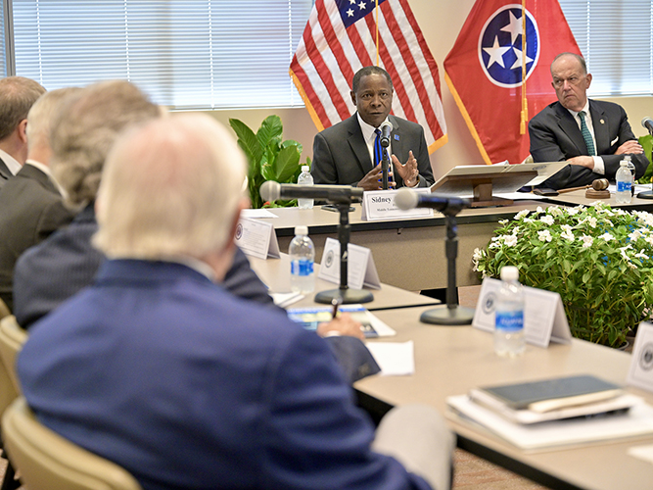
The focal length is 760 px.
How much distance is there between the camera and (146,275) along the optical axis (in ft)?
3.10

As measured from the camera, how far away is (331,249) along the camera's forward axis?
8.50 feet

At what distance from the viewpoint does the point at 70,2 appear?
6.29m

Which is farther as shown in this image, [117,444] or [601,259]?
[601,259]

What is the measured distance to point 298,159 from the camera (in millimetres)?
5963

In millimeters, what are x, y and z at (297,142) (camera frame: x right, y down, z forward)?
(-246, -856, 6357)

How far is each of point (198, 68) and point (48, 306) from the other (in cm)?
543

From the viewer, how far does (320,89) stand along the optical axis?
6555 mm

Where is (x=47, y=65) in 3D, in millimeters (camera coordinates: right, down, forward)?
(-2318, -1492, 6294)

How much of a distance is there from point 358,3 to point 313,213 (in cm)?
327

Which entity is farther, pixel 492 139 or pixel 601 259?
pixel 492 139

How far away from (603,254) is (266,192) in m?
1.85

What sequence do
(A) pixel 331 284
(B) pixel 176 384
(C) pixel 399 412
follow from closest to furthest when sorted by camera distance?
(B) pixel 176 384
(C) pixel 399 412
(A) pixel 331 284

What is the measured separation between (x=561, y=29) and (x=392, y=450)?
652cm

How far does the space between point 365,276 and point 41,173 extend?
1023mm

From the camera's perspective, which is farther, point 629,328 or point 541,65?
point 541,65

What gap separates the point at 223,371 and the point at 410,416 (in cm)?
51

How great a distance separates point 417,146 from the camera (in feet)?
15.8

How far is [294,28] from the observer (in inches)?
265

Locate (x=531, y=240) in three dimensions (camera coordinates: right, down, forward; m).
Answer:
(0.93, -0.02, 3.47)

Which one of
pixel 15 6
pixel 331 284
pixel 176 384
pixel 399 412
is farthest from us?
pixel 15 6

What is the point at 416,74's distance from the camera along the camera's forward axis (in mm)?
6766

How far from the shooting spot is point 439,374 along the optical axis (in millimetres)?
1585
